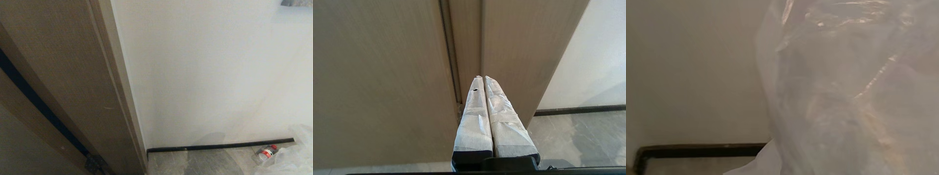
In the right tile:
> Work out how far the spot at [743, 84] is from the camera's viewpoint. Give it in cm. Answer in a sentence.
The z-distance from the camera to the spot at [743, 84] is 66.0 cm.
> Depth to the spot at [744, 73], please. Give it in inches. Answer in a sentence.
The spot at [744, 73] lies at roughly 25.1 in from the camera.
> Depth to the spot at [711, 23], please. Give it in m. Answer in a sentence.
Looking through the camera, the spot at [711, 23] is about 0.554 m away.
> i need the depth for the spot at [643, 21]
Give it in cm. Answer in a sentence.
The range from the camera to the spot at [643, 21] is 55.9 cm.
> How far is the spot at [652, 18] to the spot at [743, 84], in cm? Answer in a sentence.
A straight line from the spot at [652, 18] to the spot at [743, 84] would be 20.3 cm long.
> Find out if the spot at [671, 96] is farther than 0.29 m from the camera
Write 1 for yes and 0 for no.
1
